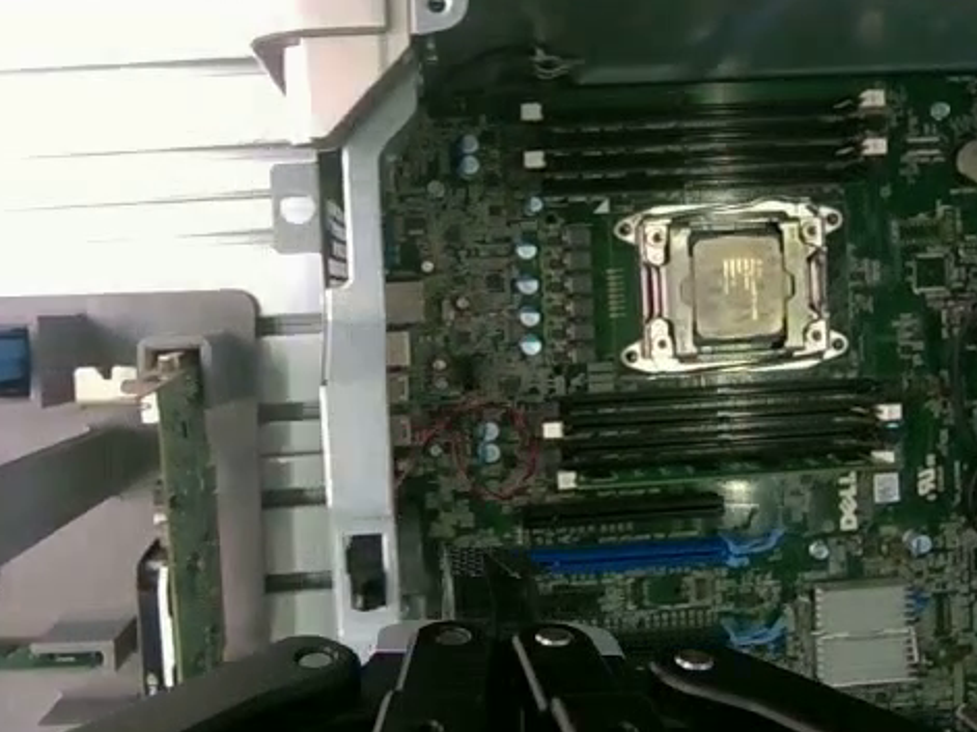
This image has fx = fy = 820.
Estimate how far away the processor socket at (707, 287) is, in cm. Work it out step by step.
True size ≈ 8.1 cm
Edges: (642, 291), (825, 282)
Apparent size = √((825 − 642)² + (291 − 282)²) = 183 px
Depth = focal length × true size / apparent size = 820 × 8.1 / 183 = 36.3 cm
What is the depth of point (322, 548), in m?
0.379
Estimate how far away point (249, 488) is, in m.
0.373
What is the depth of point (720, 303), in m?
0.354
